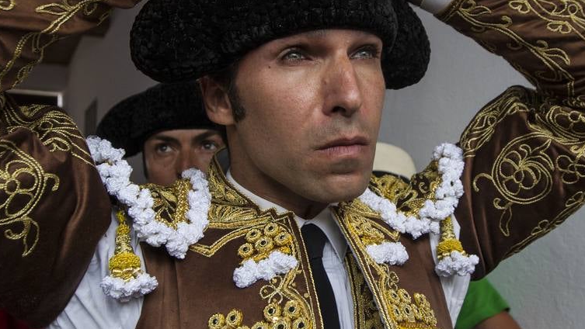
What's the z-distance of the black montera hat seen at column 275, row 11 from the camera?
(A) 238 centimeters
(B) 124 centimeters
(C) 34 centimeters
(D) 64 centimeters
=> D
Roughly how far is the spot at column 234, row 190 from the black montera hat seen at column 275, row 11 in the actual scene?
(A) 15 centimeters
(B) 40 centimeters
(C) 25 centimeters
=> A
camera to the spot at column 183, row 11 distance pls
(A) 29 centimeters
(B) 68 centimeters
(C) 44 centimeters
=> B
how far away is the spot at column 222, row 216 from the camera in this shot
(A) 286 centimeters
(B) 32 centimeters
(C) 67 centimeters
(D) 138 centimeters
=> C
